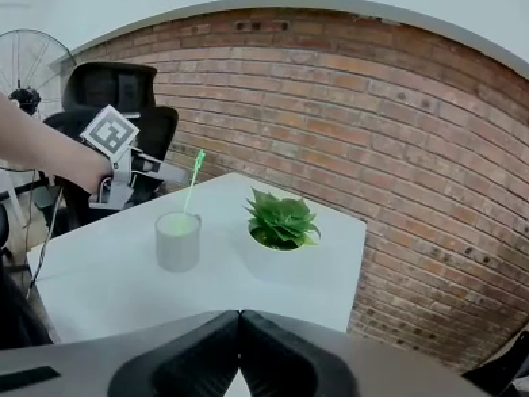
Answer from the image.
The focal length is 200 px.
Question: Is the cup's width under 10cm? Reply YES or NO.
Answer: YES

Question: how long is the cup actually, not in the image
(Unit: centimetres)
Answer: 11.6

